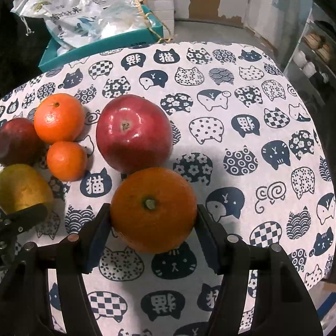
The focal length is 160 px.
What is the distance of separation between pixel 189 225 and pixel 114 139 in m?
0.084

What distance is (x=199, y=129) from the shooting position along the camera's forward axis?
17.8cm

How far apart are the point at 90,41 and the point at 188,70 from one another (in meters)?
0.341

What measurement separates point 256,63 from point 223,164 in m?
0.195

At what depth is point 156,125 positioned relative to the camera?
121 mm

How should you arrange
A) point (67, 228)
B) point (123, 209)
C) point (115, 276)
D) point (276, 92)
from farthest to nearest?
point (276, 92), point (67, 228), point (115, 276), point (123, 209)

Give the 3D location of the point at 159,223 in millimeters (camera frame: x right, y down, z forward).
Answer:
(-5, 31, 86)

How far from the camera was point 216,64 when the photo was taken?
0.200m

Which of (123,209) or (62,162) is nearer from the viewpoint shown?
(123,209)

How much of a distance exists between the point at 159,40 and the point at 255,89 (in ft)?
0.942

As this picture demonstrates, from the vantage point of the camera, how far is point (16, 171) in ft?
0.329

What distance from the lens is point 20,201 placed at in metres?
0.097

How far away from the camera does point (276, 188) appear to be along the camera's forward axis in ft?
0.472

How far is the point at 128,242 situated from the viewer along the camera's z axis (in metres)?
0.093

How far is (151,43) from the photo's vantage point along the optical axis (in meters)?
0.317

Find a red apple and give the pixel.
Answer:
(133,132)

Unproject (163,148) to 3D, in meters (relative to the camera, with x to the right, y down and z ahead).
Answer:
(-0.004, -0.016, 0.131)

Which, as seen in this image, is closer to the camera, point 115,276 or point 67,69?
point 115,276
